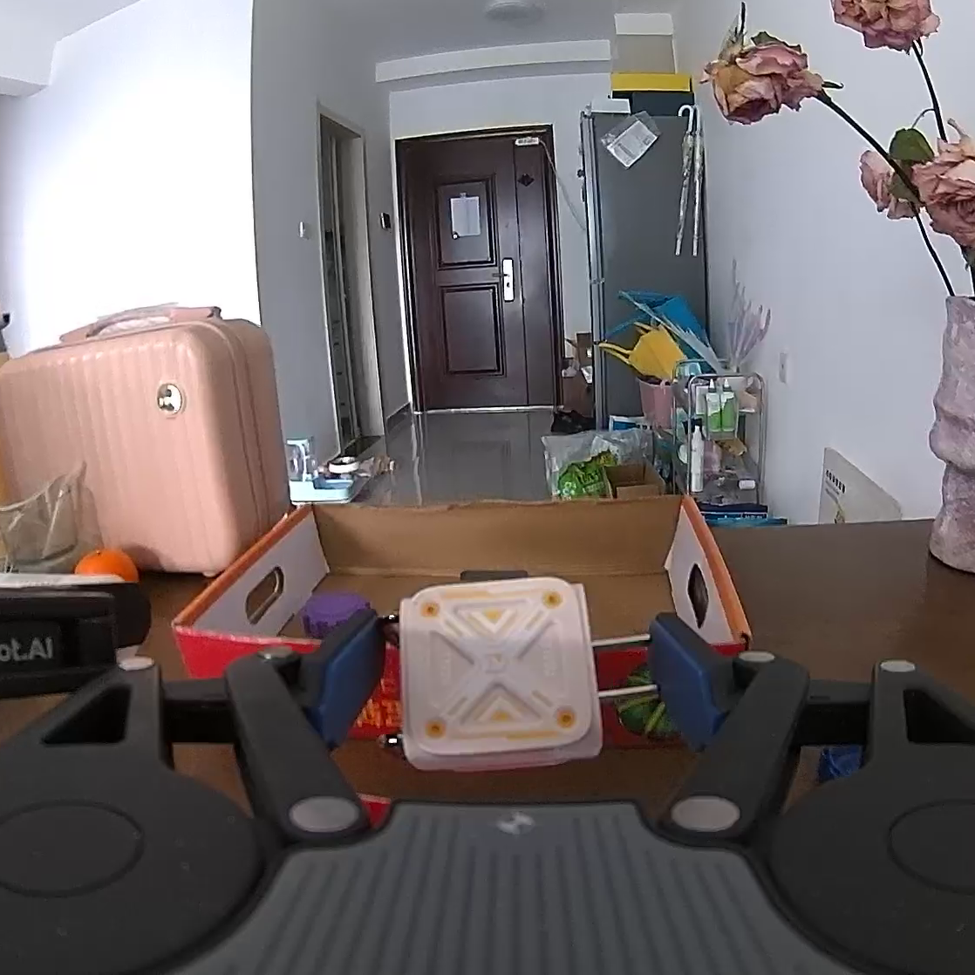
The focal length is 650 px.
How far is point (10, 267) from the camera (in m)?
2.625
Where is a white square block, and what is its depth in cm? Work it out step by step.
Pixel: (499, 671)
Edge pixels: (400, 682), (596, 666)
Apparent span = sqrt((596 - 400)^2 + (682 - 666)^2) = 197 px
Real span ≈ 3.8 cm
Depth = focal length * real span / apparent span = 650 * 3.8 / 197 = 12.5 cm
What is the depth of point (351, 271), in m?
3.936
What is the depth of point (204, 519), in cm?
53.1
